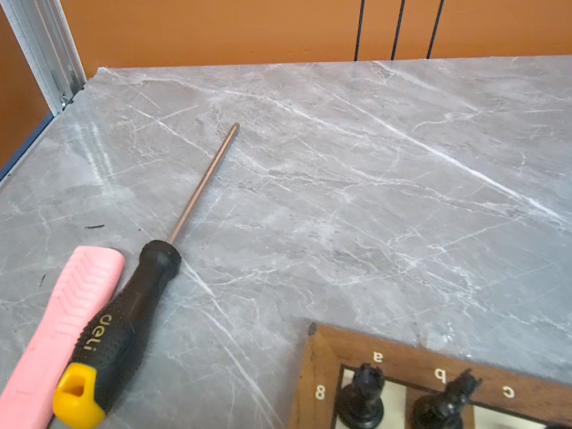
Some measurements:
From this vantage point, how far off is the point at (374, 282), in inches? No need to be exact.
I'd estimate 9 inches.
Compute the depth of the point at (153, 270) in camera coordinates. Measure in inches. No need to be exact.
About 8 inches.
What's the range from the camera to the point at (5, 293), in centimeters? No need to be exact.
Approximately 21 centimeters.
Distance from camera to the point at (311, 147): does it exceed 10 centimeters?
Yes.
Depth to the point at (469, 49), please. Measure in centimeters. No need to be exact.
Approximately 43 centimeters.
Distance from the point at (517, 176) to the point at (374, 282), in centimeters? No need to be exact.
Looks like 14 centimeters.
